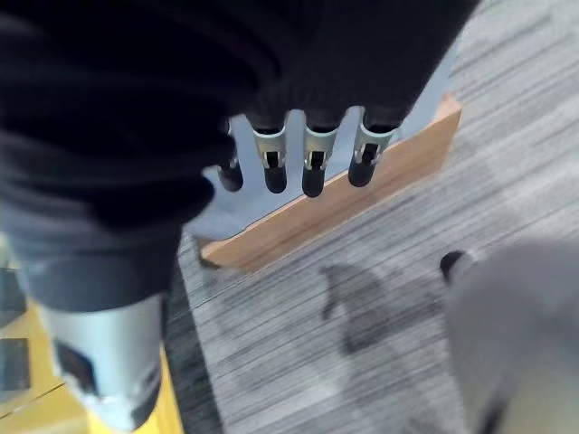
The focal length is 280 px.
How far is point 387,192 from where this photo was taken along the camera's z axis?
57.4 cm

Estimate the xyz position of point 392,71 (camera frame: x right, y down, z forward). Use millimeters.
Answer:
(34, -46, 83)

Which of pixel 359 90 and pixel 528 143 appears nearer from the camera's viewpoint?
pixel 359 90

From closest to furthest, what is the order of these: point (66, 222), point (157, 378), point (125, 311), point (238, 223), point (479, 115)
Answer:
point (66, 222) → point (125, 311) → point (157, 378) → point (238, 223) → point (479, 115)

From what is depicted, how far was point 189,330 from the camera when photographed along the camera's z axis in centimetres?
71.2

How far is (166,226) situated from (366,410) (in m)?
0.61

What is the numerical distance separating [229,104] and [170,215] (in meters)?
0.03

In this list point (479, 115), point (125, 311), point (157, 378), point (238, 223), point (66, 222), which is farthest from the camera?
point (479, 115)

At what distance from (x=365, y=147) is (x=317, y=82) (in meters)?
0.10

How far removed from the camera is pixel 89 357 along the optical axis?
9.9 cm

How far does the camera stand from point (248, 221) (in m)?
0.45

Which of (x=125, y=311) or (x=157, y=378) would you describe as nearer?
(x=125, y=311)

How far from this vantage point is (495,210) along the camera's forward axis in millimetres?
535

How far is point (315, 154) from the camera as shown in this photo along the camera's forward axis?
0.535 feet

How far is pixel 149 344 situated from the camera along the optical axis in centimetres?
10.8

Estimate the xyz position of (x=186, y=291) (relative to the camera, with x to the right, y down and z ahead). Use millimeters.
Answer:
(-228, 157, 739)

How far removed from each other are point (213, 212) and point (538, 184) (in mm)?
580

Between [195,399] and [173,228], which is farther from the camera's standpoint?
[195,399]

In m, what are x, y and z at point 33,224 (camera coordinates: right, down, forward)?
(-0.057, -0.001, 0.067)

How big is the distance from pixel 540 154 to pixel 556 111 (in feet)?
0.29

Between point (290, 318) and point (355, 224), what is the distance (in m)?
0.25

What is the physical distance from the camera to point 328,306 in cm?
60.5

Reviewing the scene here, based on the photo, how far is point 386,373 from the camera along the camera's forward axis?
540mm
